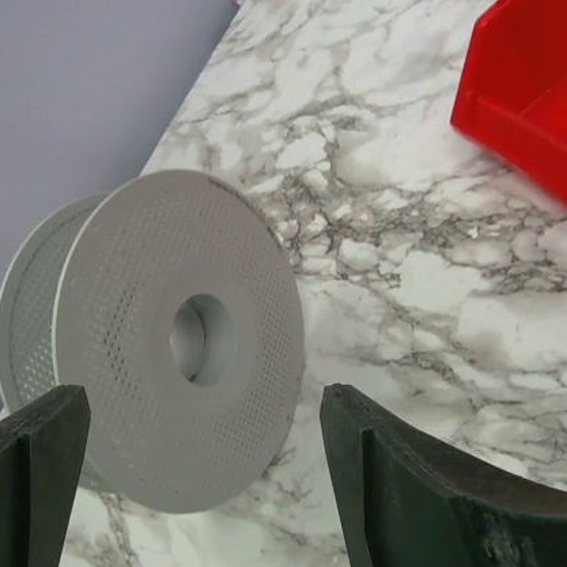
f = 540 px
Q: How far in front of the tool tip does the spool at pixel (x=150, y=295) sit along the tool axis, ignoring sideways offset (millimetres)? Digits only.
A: 117
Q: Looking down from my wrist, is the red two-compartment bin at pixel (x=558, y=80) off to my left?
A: no
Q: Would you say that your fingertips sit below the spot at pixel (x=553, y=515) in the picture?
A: no
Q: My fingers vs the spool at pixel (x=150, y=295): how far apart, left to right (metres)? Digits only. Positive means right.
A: -0.033
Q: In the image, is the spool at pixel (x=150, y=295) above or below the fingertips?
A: above
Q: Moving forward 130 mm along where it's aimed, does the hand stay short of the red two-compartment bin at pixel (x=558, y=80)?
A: yes
